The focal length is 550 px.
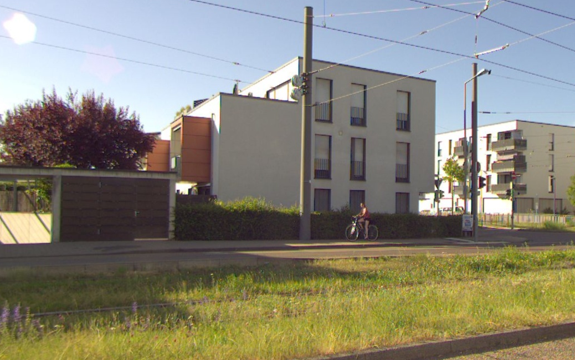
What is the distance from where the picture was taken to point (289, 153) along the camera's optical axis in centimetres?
2845

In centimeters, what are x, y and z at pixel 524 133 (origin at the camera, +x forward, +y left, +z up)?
(7305, -3280, 612)

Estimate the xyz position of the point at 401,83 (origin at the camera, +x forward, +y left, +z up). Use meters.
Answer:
(31.96, -6.79, 5.50)

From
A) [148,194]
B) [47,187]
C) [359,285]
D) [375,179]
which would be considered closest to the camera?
[359,285]

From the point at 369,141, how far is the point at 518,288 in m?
22.9

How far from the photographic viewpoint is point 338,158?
29825mm

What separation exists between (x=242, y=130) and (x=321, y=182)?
204 inches

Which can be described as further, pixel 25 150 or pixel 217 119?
pixel 25 150

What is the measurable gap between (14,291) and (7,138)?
2558cm

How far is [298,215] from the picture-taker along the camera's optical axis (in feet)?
79.0

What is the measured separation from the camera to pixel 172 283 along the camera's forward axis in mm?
9812

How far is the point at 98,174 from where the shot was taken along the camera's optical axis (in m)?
21.0

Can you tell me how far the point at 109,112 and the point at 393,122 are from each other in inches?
610

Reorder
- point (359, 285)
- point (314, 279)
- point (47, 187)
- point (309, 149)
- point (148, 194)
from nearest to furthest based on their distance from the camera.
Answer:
point (359, 285) → point (314, 279) → point (148, 194) → point (47, 187) → point (309, 149)

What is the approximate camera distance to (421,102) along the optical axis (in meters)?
32.6

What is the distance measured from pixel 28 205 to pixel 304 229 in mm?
13483

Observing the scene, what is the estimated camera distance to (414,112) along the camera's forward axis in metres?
32.4

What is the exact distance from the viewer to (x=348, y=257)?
14476 mm

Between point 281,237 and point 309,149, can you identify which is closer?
point 281,237

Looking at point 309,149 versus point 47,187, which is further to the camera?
point 309,149

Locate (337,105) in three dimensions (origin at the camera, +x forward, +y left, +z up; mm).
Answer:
(29906, -2767, 3934)

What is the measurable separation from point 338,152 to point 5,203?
17.1 m

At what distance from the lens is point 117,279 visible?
34.8 feet
